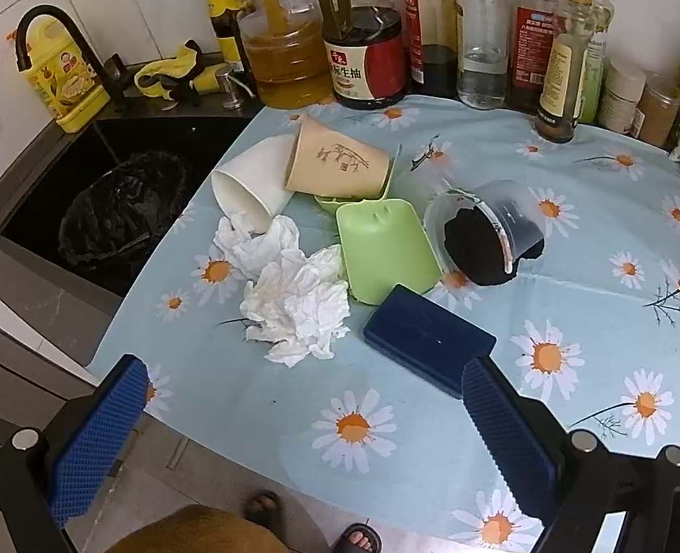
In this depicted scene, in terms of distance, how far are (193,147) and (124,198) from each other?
0.580ft

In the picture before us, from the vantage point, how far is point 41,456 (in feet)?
0.190

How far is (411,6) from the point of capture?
356mm

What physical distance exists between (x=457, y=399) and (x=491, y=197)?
14.7 cm

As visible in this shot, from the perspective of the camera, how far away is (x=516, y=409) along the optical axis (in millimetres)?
83

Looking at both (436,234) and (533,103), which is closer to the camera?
(436,234)

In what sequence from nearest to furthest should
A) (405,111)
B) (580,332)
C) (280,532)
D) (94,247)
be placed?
1. (580,332)
2. (405,111)
3. (94,247)
4. (280,532)

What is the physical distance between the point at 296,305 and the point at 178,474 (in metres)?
1.118

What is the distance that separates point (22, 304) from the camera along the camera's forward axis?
0.378m

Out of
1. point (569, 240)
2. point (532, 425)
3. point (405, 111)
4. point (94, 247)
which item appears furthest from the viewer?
point (94, 247)

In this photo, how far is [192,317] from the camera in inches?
13.15

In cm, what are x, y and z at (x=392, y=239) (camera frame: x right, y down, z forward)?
(4.3, -3.0, 31.6)

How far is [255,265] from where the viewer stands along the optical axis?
1.076 ft

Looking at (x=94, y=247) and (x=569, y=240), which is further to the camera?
(x=94, y=247)

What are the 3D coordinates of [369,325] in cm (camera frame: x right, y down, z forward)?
(2.2, 3.6, 28.6)

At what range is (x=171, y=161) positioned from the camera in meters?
0.573

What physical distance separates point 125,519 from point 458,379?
1304mm

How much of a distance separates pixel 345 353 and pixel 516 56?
1.260 feet

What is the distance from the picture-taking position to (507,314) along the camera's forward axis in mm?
294

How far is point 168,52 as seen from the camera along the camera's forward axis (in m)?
0.587

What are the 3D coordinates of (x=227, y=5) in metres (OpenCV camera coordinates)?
(-0.144, -0.363, 0.412)

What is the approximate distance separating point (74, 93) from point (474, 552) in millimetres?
1462

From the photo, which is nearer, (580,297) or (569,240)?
(580,297)
